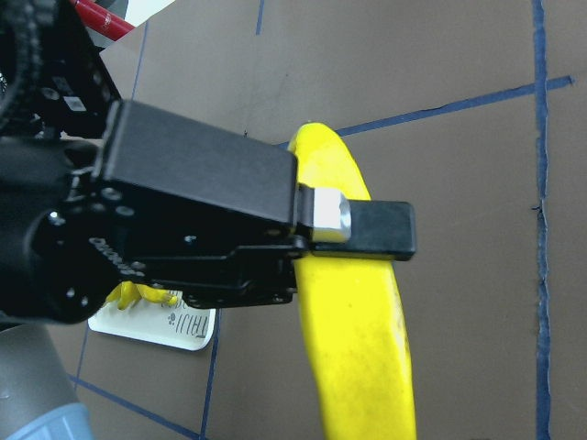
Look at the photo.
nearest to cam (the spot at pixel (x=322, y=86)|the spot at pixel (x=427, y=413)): spot at pixel (x=427, y=413)
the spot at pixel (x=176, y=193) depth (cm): 11.4
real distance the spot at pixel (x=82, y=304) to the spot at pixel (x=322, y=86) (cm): 46.6
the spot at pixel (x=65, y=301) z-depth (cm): 14.6
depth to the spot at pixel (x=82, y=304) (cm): 15.4
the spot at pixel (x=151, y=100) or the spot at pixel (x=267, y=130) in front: spot at pixel (x=267, y=130)
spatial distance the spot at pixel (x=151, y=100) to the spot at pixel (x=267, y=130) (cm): 38.5
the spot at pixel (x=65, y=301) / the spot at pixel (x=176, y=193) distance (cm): 6.7
